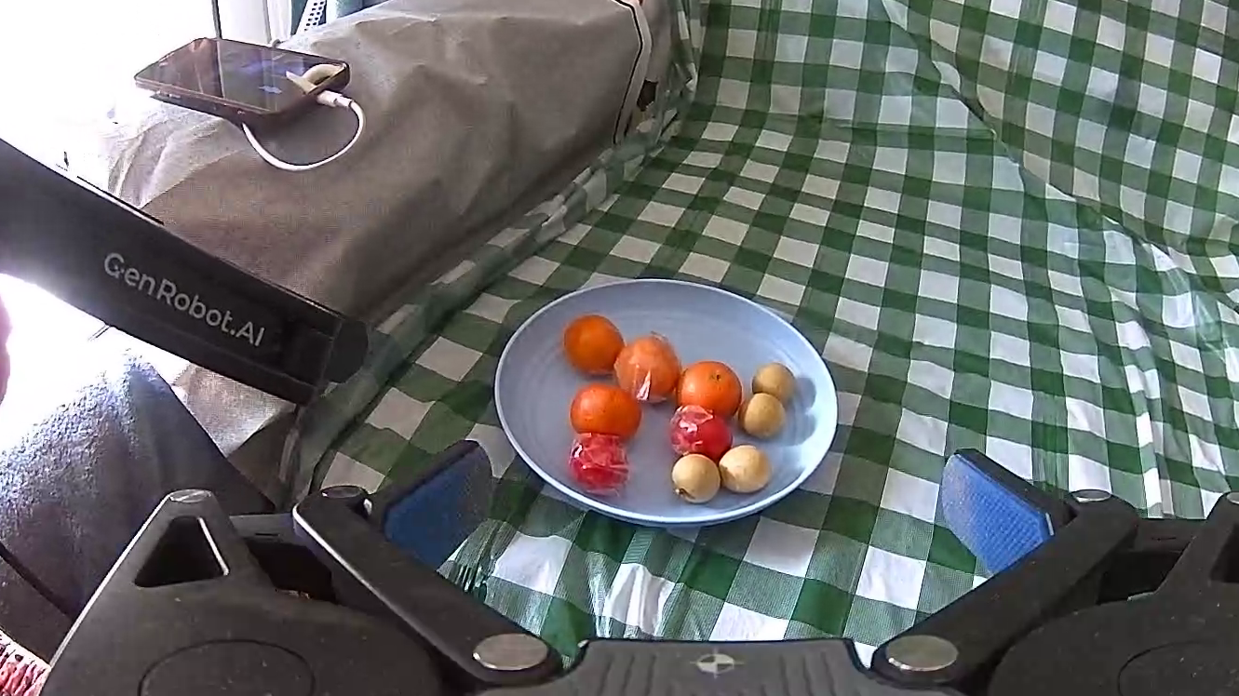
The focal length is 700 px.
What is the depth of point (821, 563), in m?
0.333
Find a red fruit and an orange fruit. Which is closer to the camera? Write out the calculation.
Red fruit: pixel (696, 429), depth: about 36.2 cm
Orange fruit: pixel (593, 345), depth: about 40.6 cm
Comparison: 36.2 < 40.6
Closer: red fruit
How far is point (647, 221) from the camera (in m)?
0.579
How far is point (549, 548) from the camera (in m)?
0.317
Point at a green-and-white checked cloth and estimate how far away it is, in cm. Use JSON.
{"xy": [1089, 152], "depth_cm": 65.4}
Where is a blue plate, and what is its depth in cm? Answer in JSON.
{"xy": [707, 324], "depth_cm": 46.2}
